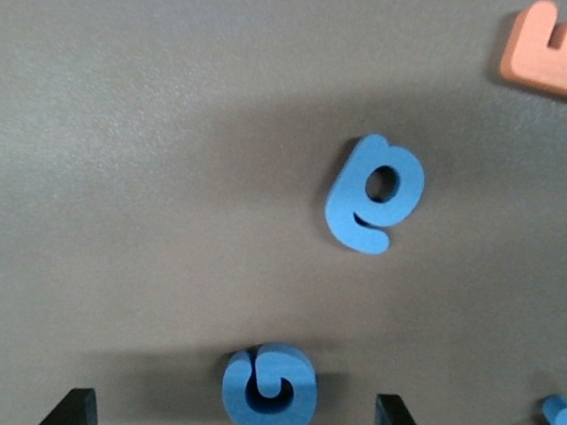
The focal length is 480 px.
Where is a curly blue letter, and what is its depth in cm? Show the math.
Pixel: (270, 392)
Opposite edges: (221, 391), (316, 391)
Apparent size = 316 - 221 = 95 px
Actual size ≈ 3.2 cm
Distance from the camera = focal length × actual size / apparent size = 480 × 3.2 / 95 = 16.2 cm
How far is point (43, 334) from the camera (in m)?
0.17
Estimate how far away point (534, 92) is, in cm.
14.0
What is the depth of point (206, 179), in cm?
15.1
